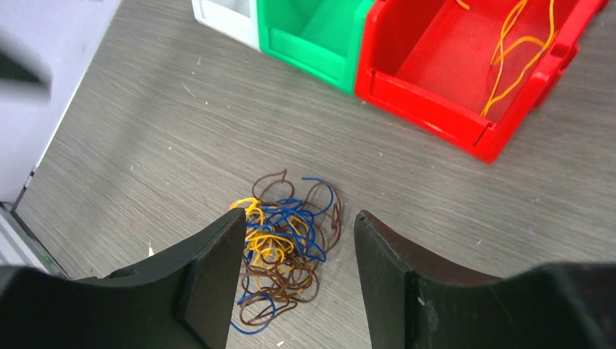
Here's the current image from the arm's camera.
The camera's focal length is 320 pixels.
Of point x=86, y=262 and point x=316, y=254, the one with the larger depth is point x=86, y=262.
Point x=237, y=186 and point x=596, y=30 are 32.5 centimetres apart.
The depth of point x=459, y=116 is 21.4 centimetres.
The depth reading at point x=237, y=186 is 33.4 centimetres.
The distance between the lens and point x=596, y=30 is 22.9 centimetres.
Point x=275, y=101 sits 33.9 centimetres from the camera.
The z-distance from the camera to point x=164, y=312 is 6.4 centimetres.
